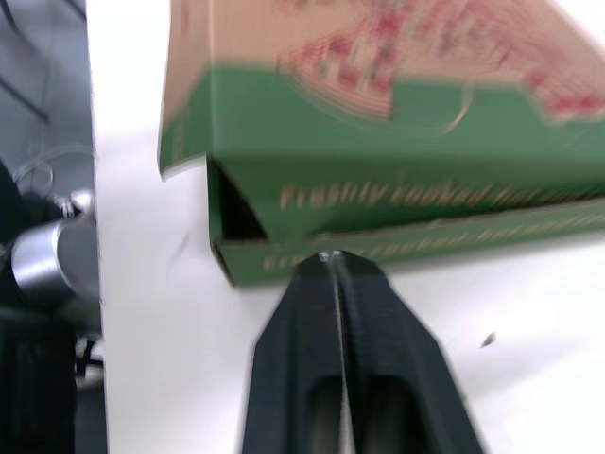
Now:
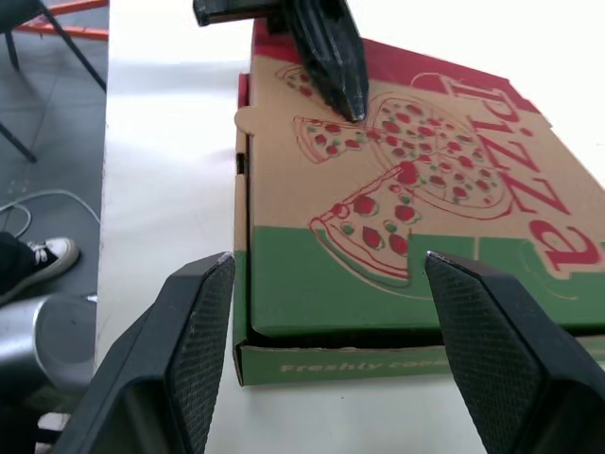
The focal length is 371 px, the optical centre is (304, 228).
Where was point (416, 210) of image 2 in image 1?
[400, 52]
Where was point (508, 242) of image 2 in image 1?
[503, 86]
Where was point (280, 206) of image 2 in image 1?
[242, 41]
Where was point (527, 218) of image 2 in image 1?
[524, 66]
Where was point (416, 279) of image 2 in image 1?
[401, 114]
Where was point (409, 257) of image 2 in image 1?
[393, 94]
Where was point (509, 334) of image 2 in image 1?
on the gripper
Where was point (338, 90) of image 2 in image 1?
out of view
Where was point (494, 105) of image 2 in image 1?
out of view
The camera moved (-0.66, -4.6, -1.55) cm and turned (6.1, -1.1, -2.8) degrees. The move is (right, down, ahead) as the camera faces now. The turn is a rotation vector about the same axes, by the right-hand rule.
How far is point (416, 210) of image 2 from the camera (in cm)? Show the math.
Same point in image 1: (400, 52)
Lens distortion: small
Corrected for the turn = (400, 52) rotated by (-6.1, 1.1, 2.8) degrees = (411, 102)
Shift in y = 102 - 210 = -108 px
Pixels from centre = 102 - 228 = -126 px
Depth = (focal length · move down - pixels from centre · move ahead) / shift = (371 · (-4.6) - (-126) · (-1.55)) / (-108) = (-1706.6 - 195.3) / (-108) = -1901.9 / (-108) = 17.6 cm
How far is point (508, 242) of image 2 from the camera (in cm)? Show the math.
Same point in image 1: (503, 86)
Lens distortion: small
Corrected for the turn = (503, 86) rotated by (-6.1, 1.1, 2.8) degrees = (511, 138)
Shift in y = 138 - 242 = -104 px
Pixels from centre = 138 - 228 = -90 px
Depth = (focal length · move down - pixels from centre · move ahead) / shift = (371 · (-4.6) - (-90) · (-1.55)) / (-104) = (-1706.6 - 139.5) / (-104) = -1846.1 / (-104) = 17.8 cm
